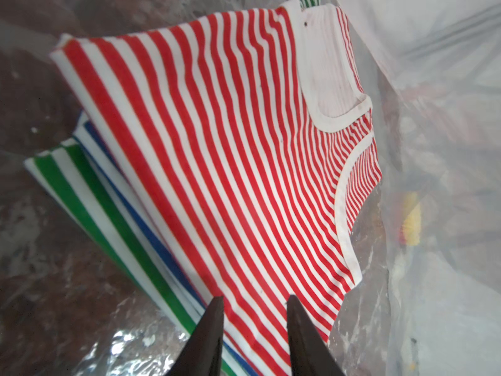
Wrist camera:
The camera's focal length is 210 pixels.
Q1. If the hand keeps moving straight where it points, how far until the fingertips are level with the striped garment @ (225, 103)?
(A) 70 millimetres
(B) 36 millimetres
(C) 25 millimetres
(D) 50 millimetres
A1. A

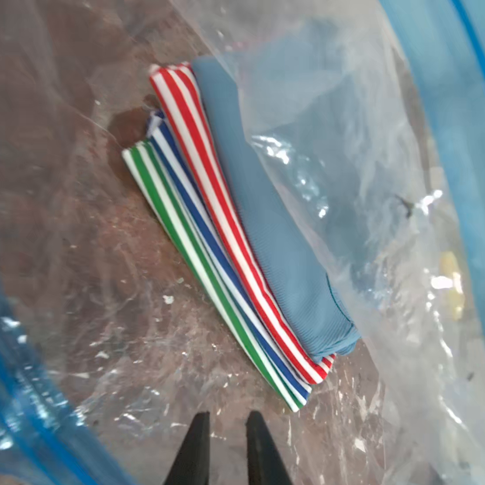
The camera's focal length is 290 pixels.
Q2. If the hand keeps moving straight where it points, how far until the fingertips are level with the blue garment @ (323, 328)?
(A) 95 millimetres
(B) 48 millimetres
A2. A

